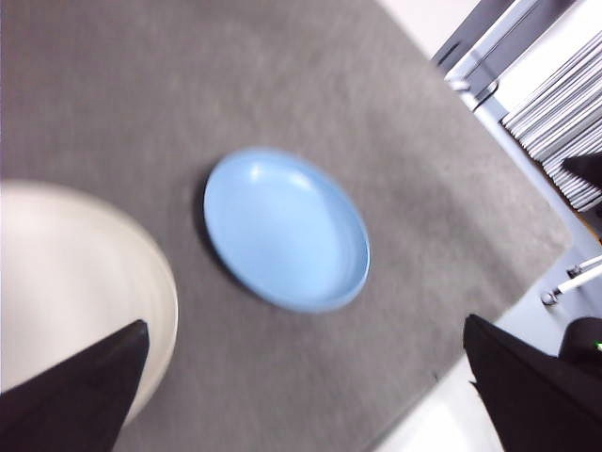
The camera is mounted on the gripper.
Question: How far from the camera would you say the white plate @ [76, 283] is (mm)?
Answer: approx. 335 millimetres

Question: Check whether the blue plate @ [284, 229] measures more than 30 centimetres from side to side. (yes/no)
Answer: no

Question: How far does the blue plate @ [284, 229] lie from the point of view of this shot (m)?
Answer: approx. 0.480 metres

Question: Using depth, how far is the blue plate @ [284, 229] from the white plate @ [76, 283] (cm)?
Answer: approx. 21.5 centimetres

